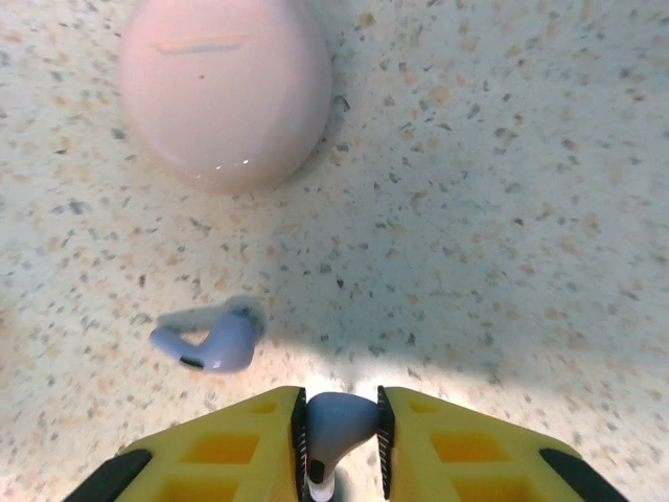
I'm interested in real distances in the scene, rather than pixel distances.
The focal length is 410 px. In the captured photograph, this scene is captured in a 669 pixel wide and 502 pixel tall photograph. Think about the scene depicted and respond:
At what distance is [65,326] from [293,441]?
0.320 feet

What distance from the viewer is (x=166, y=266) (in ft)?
0.390

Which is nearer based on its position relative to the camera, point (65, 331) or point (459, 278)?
point (459, 278)

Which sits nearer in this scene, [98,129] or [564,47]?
[564,47]

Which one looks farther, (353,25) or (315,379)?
(315,379)

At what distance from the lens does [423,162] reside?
100mm

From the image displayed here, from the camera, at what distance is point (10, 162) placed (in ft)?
0.399

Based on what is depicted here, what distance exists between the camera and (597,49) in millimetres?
89

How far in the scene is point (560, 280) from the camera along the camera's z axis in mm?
100

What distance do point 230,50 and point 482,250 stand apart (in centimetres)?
7.3

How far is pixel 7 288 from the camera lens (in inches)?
5.16

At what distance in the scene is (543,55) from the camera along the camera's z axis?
0.091 metres

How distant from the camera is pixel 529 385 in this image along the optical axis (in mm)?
106

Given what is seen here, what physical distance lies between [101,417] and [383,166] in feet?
0.399

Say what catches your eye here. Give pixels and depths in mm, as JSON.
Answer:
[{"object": "lavender earbud", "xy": [340, 417], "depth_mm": 87}, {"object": "pink case", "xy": [225, 89], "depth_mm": 85}]

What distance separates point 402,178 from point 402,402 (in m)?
0.053

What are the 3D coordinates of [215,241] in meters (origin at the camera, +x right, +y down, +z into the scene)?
(-0.034, -0.004, 0.114)

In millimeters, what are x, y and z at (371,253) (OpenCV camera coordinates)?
(9, 0, 107)
